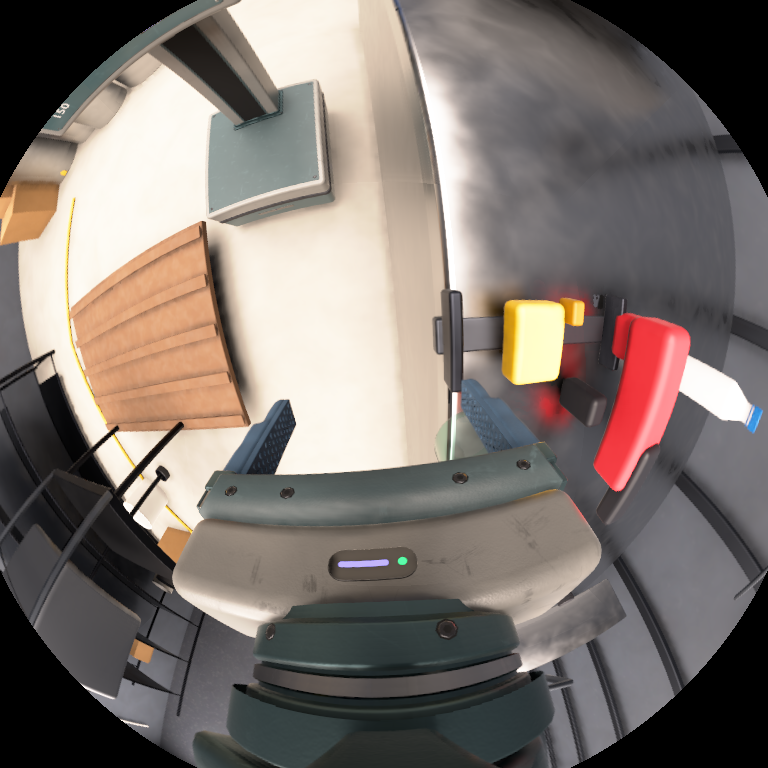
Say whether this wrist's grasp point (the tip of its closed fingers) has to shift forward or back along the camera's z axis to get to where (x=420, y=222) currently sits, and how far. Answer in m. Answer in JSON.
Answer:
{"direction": "forward", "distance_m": 0.142}

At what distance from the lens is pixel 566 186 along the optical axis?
0.139 meters

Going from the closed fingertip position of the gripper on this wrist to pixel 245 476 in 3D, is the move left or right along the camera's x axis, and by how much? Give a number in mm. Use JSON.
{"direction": "left", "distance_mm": 42}

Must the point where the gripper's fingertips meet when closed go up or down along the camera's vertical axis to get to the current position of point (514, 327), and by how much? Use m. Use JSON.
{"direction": "up", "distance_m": 0.050}

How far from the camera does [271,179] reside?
56.9 cm

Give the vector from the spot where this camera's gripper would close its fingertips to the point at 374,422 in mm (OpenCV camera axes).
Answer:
(-40, 171, 1055)

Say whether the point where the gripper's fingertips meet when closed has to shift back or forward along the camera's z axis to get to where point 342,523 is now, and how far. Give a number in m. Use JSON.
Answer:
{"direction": "back", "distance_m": 0.105}

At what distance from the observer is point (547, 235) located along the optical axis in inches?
6.31

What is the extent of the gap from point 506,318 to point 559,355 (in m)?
0.050

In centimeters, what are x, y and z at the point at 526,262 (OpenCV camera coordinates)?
(11.6, -9.9, 17.1)

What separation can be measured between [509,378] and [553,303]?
0.065 meters

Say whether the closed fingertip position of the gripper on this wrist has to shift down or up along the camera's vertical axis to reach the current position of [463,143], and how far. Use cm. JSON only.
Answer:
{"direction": "up", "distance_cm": 19.8}

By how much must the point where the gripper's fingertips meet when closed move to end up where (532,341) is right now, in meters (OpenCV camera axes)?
(0.106, -0.041, -0.009)

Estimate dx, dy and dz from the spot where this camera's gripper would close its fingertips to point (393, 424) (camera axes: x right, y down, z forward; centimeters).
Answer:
(5.1, 18.2, 106.4)

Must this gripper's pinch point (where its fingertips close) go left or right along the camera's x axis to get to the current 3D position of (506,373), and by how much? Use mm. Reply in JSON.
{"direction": "right", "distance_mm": 96}

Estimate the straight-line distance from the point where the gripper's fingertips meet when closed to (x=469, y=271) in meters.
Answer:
0.120

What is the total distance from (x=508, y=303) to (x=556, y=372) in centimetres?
6.4

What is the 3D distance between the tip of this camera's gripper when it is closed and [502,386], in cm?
12.3

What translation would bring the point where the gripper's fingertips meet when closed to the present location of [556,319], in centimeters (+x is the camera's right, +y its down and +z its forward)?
(12.5, -5.7, -1.6)

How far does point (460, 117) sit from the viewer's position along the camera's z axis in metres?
0.119
